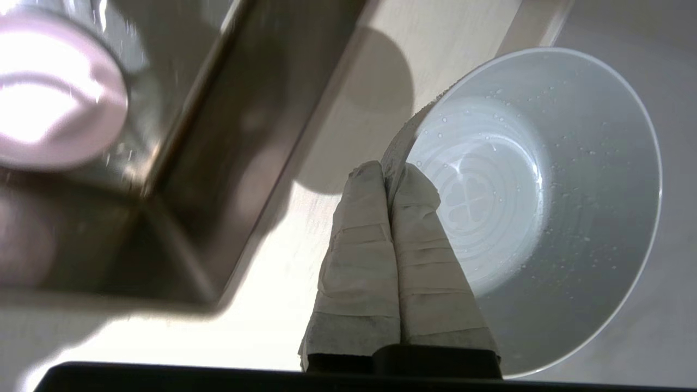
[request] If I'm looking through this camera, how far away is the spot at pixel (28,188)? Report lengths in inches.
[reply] about 12.5 inches
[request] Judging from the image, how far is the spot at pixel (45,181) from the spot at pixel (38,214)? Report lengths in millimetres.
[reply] about 32 millimetres
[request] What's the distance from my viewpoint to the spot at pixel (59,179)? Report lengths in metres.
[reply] about 0.332 metres
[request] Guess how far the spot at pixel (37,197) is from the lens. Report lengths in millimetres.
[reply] about 322 millimetres
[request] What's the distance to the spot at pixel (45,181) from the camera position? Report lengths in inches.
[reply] about 12.8 inches
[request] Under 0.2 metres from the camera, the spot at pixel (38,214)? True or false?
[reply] false
